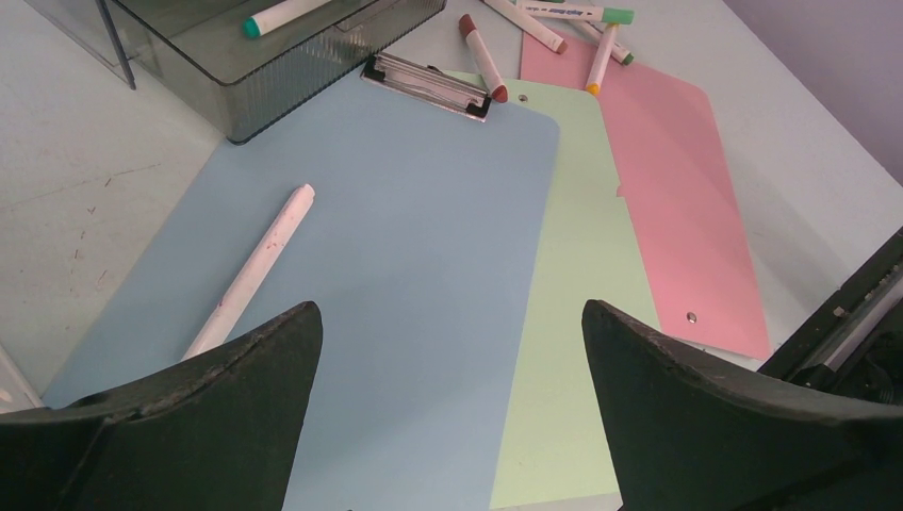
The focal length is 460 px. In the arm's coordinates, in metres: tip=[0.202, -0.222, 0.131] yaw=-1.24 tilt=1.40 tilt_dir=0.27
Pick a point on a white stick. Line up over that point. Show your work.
White stick: pixel (240, 293)
Where the gripper would land: (383, 390)
Offset right in the picture: about -0.080 m
Offset up in the picture: about 0.043 m
Picture right, in the arm's axes = (cos(yaw), sin(yaw)) = (cos(-1.24), sin(-1.24)) = (0.325, -0.946)
Picture up, in the arm's axes = (-sin(yaw), cos(yaw)) = (0.946, 0.325)
Move = offset right * picture right + offset up * picture up = -0.080 * (0.325, -0.946) + 0.043 * (0.946, 0.325) = (0.015, 0.090) m
Goal = tip + move = (0.202, -0.222) + (0.015, 0.090) = (0.217, -0.132) m
Distance to move = sqrt(0.015^2 + 0.090^2) = 0.091 m
Lined up before moving (within 0.02 m)? 0.091 >= 0.02, so no
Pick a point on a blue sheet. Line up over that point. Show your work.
Blue sheet: pixel (409, 254)
Where the gripper would land: (383, 390)
Offset right in the picture: about 0.010 m
Offset up in the picture: about 0.083 m
Picture right, in the arm's axes = (cos(yaw), sin(yaw)) = (cos(-1.24), sin(-1.24)) = (0.325, -0.946)
Picture up, in the arm's axes = (-sin(yaw), cos(yaw)) = (0.946, 0.325)
Move = offset right * picture right + offset up * picture up = 0.010 * (0.325, -0.946) + 0.083 * (0.946, 0.325) = (0.082, 0.018) m
Goal = tip + move = (0.202, -0.222) + (0.082, 0.018) = (0.284, -0.204) m
Distance to move = sqrt(0.082^2 + 0.018^2) = 0.084 m
Lined up before moving (within 0.02 m)? 0.084 >= 0.02, so no
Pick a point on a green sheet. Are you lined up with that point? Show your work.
Green sheet: pixel (556, 467)
Where the gripper would land: (383, 390)
Offset right in the picture: about 0.101 m
Offset up in the picture: about -0.037 m
Picture right, in the arm's axes = (cos(yaw), sin(yaw)) = (cos(-1.24), sin(-1.24)) = (0.325, -0.946)
Picture up, in the arm's axes = (-sin(yaw), cos(yaw)) = (0.946, 0.325)
Move = offset right * picture right + offset up * picture up = 0.101 * (0.325, -0.946) + (-0.037) * (0.946, 0.325) = (-0.002, -0.108) m
Goal = tip + move = (0.202, -0.222) + (-0.002, -0.108) = (0.200, -0.330) m
Distance to move = sqrt((-0.002)^2 + (-0.108)^2) = 0.108 m
Lined up (within 0.02 m)? 0.108 >= 0.02, so no
